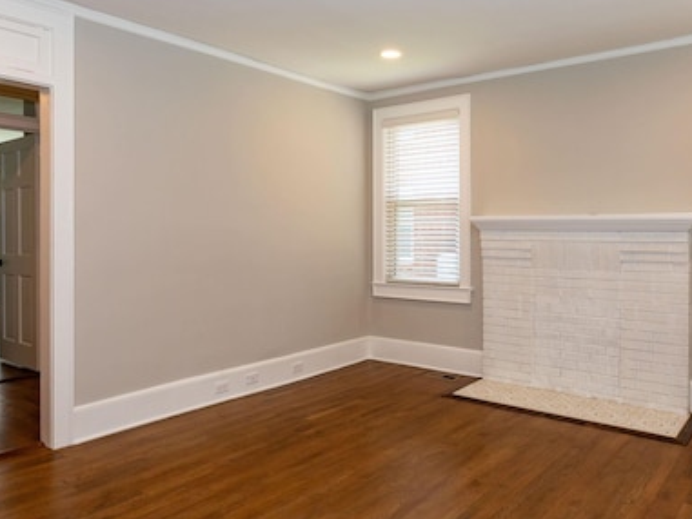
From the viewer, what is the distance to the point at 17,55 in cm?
353

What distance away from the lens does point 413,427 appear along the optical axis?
3.93 meters

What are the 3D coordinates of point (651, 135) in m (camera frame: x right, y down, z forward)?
(2.18, -0.88, 4.31)

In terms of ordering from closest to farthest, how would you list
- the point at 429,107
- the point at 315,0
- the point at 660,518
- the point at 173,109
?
the point at 660,518 < the point at 315,0 < the point at 173,109 < the point at 429,107

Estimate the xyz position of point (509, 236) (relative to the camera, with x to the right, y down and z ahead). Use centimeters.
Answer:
(134, -18, 494)

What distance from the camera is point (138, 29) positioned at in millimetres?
4107

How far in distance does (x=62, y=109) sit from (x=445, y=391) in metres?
3.28

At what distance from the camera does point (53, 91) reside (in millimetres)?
3678

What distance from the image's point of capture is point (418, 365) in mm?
5638

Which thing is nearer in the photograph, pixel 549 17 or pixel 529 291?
pixel 549 17

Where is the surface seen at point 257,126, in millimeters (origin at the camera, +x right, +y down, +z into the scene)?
(-681, -1028, 4891)

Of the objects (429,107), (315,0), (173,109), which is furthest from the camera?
(429,107)

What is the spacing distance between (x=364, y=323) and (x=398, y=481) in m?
3.00

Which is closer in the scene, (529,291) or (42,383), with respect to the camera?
(42,383)

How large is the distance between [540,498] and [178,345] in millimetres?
2645

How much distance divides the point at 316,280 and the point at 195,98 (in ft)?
6.07

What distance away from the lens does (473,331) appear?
5.29 metres

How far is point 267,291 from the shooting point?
501cm

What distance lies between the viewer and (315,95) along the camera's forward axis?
17.8 ft

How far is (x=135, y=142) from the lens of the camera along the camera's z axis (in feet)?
13.4

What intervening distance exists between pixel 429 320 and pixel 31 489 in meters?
3.49

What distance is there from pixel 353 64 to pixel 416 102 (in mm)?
934

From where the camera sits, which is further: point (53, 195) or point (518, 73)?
point (518, 73)
